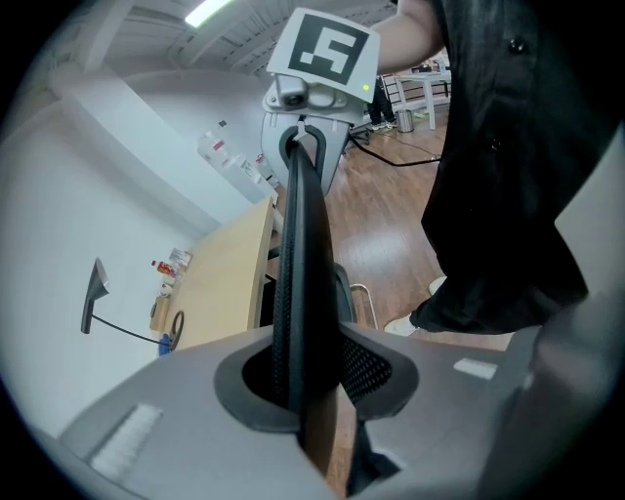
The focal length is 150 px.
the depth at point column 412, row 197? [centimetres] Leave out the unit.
112

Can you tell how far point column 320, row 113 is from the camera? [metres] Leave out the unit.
0.11

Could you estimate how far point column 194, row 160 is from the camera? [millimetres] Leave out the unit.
1076

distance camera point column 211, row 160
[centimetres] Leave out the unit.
146

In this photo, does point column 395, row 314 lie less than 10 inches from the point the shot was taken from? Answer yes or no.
No

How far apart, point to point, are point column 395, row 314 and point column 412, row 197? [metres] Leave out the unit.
1.01

